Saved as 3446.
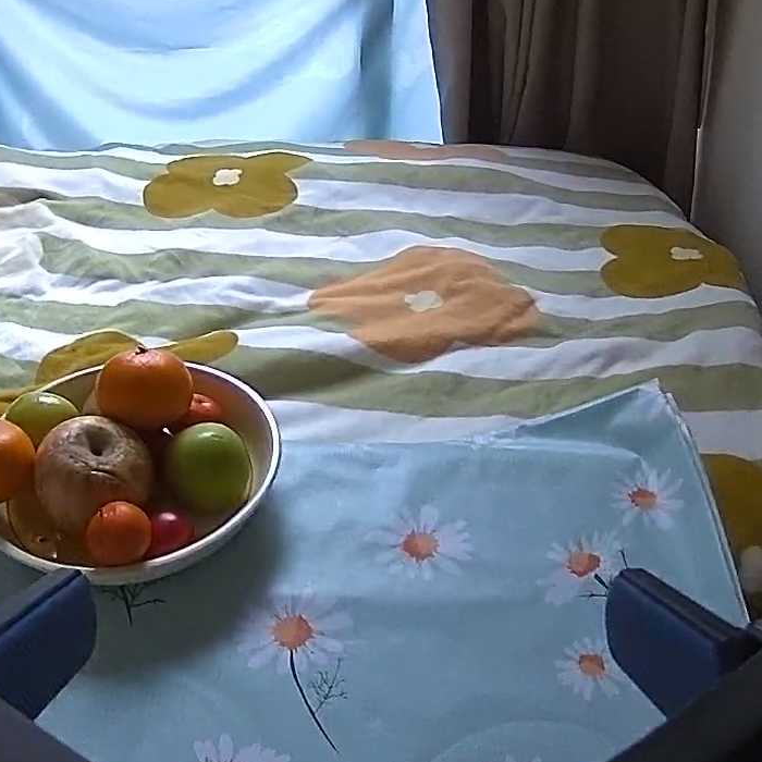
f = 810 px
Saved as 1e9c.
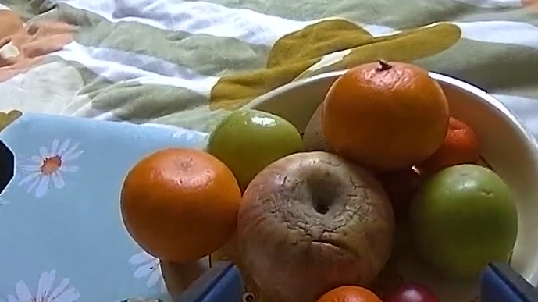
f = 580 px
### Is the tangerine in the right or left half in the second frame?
right

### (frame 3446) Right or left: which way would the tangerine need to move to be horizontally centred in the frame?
right

